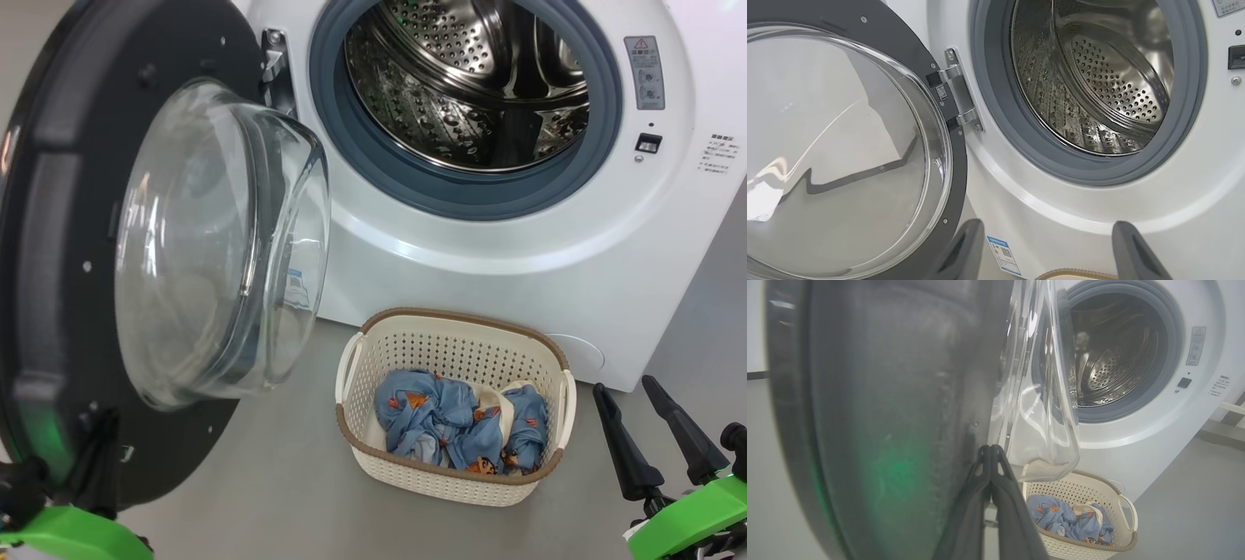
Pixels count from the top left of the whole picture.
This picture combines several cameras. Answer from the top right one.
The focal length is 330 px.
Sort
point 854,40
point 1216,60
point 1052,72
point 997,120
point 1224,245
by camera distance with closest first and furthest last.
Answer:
point 1216,60
point 1224,245
point 854,40
point 997,120
point 1052,72

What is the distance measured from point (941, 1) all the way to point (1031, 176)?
0.295m

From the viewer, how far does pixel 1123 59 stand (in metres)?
0.672

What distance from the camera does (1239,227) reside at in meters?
0.324

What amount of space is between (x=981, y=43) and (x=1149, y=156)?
0.277 metres

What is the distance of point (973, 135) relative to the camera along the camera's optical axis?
0.588 m

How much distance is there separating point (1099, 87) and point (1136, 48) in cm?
11.0

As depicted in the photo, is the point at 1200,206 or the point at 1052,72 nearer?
the point at 1200,206

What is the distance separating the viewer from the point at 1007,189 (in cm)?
57.1

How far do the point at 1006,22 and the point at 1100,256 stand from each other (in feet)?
1.281

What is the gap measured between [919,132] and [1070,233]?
289mm

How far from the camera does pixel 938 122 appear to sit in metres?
0.521

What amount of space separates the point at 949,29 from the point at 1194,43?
0.338 m

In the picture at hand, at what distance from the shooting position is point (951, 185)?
53.2cm

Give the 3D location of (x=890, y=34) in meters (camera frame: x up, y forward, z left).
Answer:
(0.139, 0.474, 0.139)

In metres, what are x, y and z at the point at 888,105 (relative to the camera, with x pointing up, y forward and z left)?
(0.046, 0.478, 0.146)

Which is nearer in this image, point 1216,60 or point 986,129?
point 1216,60

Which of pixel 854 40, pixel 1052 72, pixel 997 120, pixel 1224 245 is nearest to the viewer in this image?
pixel 1224 245

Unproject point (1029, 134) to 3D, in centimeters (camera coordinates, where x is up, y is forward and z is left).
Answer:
(0.7, 52.9, -5.4)

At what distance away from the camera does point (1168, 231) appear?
0.390 metres

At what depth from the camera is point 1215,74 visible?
30.1 centimetres

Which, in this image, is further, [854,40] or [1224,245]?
[854,40]

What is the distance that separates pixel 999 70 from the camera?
1.701ft
